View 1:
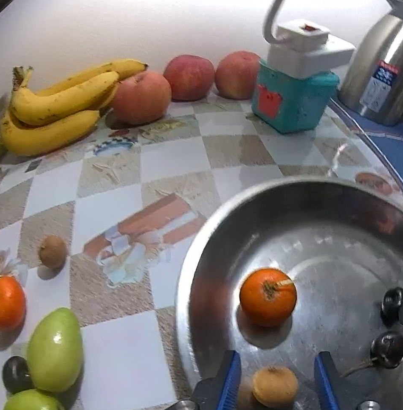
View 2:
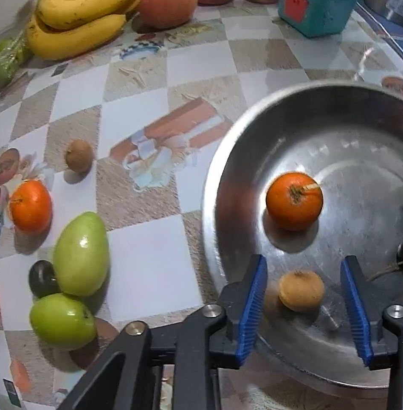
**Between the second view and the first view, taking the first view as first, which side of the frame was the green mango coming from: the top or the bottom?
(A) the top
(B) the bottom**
B

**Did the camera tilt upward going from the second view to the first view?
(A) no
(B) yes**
B

